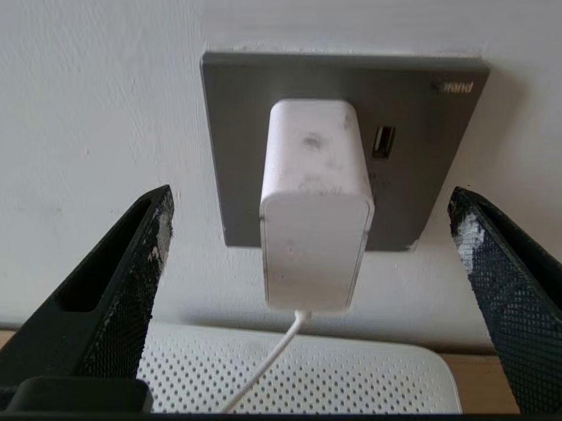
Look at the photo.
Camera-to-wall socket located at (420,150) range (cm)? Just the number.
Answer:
14.0
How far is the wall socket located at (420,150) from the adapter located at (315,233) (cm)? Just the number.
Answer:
5.9
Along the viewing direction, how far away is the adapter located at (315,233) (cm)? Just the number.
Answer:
10.8
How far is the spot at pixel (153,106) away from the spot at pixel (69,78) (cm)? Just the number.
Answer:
3.0
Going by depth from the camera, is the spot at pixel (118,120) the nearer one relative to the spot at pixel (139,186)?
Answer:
Yes.
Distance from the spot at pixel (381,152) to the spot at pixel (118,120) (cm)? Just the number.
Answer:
9.9
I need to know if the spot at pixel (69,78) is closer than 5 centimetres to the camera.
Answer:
No.
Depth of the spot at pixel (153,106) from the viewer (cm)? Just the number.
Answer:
14.0
